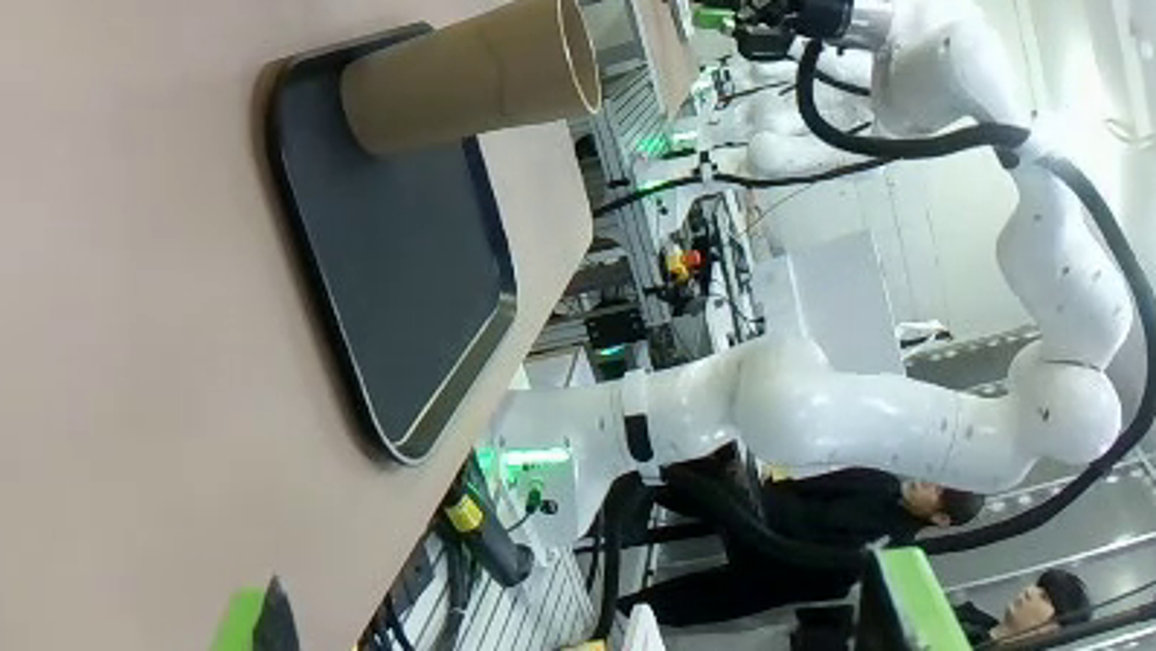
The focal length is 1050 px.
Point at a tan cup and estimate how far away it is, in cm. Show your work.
Position in the image: (515, 65)
Edges: (457, 25), (481, 133)
Size in the image = √((481 − 457)² + (133 − 25)²) = 111 px
Real size ≈ 7.0 cm
Depth = focal length × real size / size in the image = 1050 × 7.0 / 111 = 66.2 cm
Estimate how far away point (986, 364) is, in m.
5.66
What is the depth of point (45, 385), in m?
0.36
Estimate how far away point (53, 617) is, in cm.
33.1
